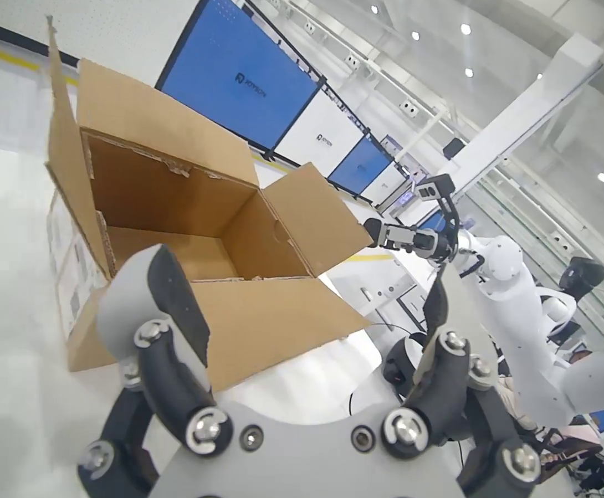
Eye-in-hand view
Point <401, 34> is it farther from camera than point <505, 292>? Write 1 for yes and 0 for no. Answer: 1
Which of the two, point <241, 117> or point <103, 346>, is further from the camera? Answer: Point <241, 117>
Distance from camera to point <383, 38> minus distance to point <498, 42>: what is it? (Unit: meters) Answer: ~1.62 m
